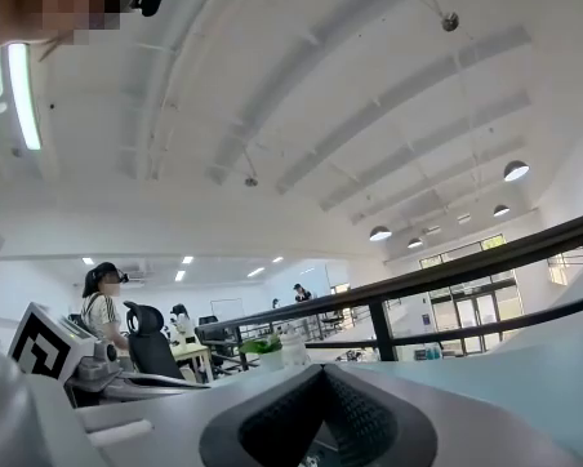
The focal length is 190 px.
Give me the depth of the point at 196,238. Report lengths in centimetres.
327.8 centimetres
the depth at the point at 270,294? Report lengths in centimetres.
531.9 centimetres
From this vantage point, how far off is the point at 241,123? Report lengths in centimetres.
288.4 centimetres
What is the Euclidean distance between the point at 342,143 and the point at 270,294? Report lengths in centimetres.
415.6 centimetres
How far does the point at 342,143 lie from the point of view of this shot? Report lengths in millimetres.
3480 millimetres
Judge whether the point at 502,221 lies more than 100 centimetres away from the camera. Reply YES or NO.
YES
